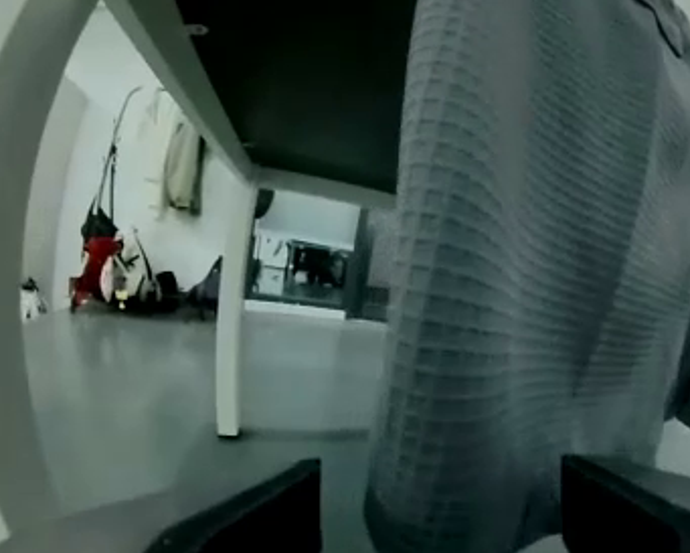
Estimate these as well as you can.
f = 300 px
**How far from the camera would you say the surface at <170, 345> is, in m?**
I'd say 1.49 m.

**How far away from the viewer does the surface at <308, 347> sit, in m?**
Somewhere near 1.81 m.

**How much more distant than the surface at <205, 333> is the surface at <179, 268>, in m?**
Close to 0.52 m.

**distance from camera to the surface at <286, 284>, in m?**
It's about 2.81 m away.

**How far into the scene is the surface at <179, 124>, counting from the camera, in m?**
It's 1.83 m away.

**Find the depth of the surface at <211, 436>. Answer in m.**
It's 0.80 m away.

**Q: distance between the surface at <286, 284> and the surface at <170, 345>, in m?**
Best guess: 1.39 m.

